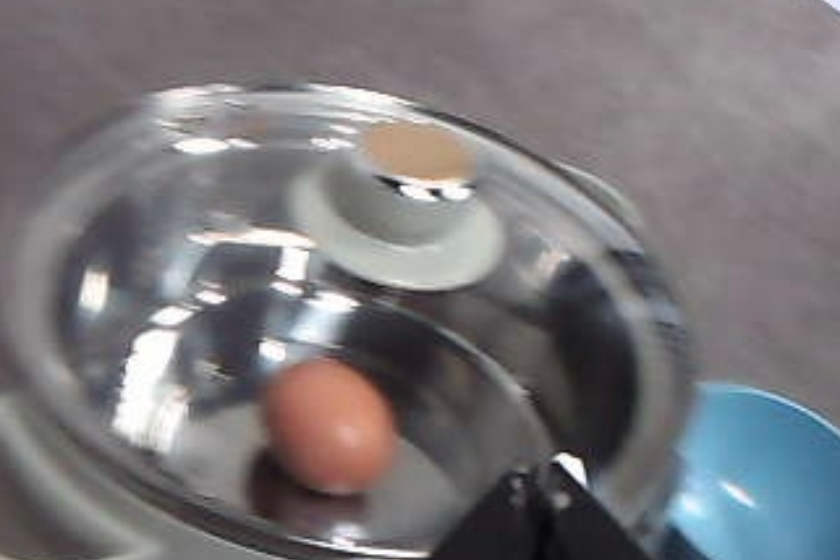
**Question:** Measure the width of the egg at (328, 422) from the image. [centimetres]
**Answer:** 5.3 cm

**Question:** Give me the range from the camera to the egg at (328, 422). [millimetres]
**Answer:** 424 mm

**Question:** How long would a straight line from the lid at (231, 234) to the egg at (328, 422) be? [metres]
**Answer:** 0.091 m

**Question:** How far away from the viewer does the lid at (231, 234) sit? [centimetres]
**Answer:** 46.3 cm

